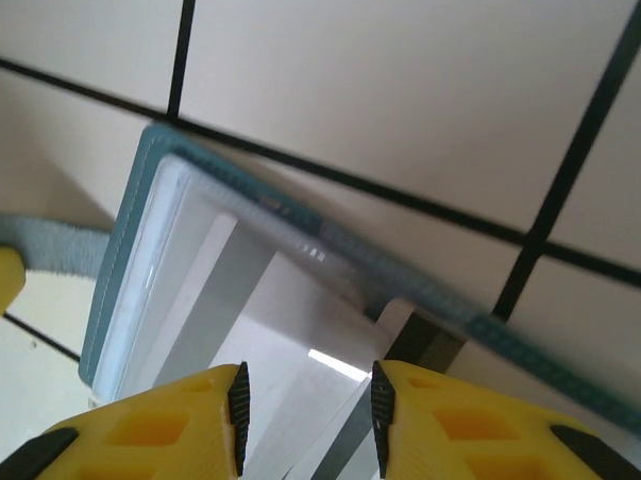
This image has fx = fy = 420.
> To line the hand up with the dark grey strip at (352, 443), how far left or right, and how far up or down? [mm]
right 11 mm, down 26 mm
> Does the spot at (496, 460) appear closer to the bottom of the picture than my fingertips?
yes
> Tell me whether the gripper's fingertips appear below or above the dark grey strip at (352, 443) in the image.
above
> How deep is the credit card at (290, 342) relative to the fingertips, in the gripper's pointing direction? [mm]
16 mm
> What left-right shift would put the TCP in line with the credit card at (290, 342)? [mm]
left 5 mm
